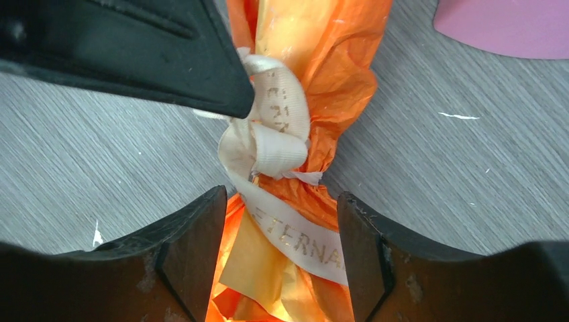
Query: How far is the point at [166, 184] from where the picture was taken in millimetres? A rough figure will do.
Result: 227 millimeters.
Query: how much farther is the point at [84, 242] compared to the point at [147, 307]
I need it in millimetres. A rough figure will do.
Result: 177 millimeters.
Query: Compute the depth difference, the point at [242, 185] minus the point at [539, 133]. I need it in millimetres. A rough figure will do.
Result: -50 millimeters.
